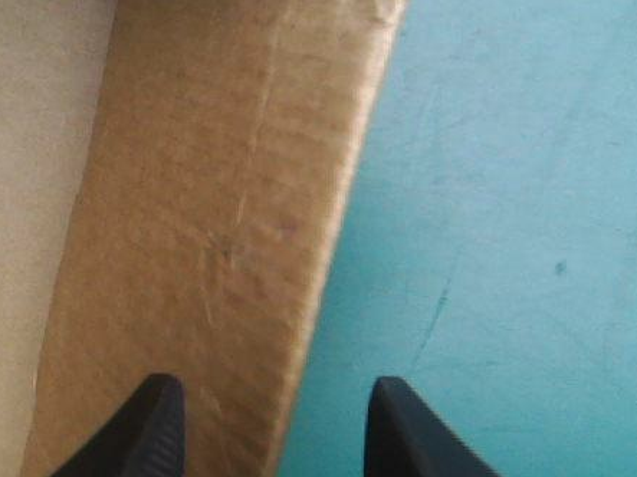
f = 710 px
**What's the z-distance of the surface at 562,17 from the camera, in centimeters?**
Maybe 21.7 centimeters.

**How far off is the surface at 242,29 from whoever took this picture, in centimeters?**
Roughly 13.7 centimeters from the viewpoint.

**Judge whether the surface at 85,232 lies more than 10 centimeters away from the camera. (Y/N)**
Y

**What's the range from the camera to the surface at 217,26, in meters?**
I'd say 0.145 meters.

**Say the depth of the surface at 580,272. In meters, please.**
I'd say 0.228 meters.

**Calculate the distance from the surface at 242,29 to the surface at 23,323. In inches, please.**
It comes to 5.2 inches.

